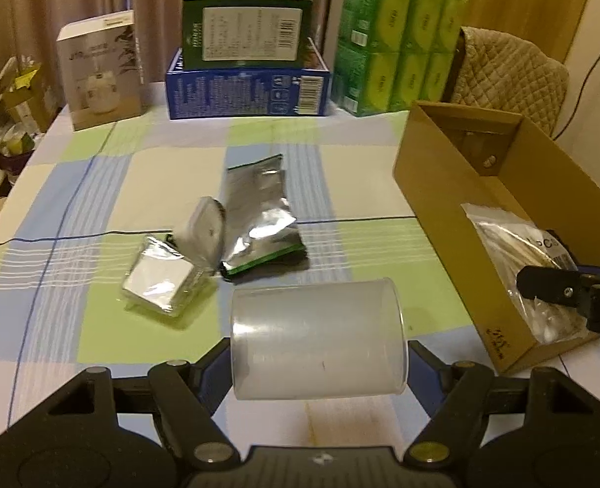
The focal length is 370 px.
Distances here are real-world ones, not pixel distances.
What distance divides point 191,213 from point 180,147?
0.751 ft

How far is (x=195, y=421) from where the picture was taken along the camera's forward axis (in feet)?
0.23

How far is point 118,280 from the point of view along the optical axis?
0.37m

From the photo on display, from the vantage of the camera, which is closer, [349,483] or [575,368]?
[349,483]

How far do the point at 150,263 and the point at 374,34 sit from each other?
506 mm

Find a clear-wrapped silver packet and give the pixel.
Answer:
(159, 280)

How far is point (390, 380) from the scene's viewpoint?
0.13 meters

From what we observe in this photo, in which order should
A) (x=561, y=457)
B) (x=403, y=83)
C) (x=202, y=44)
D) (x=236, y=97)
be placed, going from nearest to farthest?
1. (x=561, y=457)
2. (x=202, y=44)
3. (x=236, y=97)
4. (x=403, y=83)

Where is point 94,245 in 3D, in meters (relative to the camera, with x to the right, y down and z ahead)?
(-0.249, -0.001, 0.399)

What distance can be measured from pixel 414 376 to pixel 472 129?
0.48 meters

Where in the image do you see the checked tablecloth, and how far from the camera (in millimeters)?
[85,201], 447 millimeters

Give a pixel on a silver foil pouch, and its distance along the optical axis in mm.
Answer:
(258, 211), 388 mm

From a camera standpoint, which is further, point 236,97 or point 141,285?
point 236,97

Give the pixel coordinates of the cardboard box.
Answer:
[451,191]

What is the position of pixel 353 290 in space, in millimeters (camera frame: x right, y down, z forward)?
(22, 19, 151)

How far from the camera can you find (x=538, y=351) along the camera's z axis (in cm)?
28.6

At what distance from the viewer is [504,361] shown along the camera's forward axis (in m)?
0.31

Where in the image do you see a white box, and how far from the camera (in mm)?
[100,73], 509 mm

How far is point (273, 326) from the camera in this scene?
5.60 inches

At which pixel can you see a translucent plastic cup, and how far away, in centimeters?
(317, 338), 13.9 centimeters

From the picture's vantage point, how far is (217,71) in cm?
55.1

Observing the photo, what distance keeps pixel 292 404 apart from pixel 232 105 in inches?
19.55

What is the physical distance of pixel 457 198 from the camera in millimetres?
376
